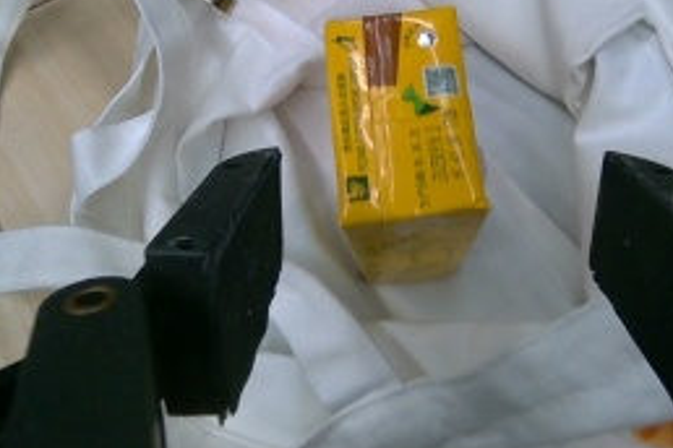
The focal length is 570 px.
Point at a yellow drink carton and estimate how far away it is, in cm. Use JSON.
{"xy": [405, 144], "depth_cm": 15.4}
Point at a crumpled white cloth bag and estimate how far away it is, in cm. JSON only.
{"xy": [262, 82], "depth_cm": 24.6}
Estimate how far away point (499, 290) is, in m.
0.245
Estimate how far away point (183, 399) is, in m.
0.071
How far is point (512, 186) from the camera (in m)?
0.265
